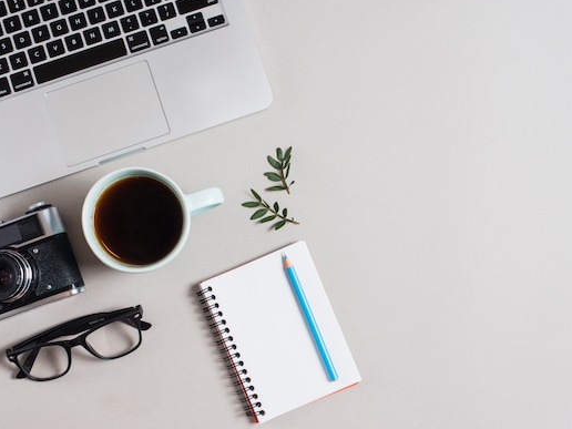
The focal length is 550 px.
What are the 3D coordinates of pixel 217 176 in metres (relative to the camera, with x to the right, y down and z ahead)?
(-0.10, -0.05, 0.80)

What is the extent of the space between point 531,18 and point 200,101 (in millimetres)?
504

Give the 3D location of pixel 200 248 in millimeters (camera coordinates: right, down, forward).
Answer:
(-125, 50, 799)

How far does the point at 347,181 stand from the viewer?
2.61 feet

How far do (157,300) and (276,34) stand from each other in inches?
16.8

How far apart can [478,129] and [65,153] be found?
1.94 feet

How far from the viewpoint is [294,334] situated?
789mm

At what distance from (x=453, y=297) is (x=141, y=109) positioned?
0.52 m

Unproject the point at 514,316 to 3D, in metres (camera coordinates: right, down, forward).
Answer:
(0.34, 0.15, 0.80)

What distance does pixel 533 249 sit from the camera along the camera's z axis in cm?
80

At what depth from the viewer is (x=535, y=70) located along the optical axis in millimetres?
802

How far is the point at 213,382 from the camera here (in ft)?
2.62

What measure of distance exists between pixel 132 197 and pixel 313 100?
291 millimetres

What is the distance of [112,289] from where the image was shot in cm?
80

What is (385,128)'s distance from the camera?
0.80m

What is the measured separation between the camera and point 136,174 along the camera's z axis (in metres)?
0.72

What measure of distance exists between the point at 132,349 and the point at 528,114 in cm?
67

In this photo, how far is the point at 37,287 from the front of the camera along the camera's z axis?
0.75m
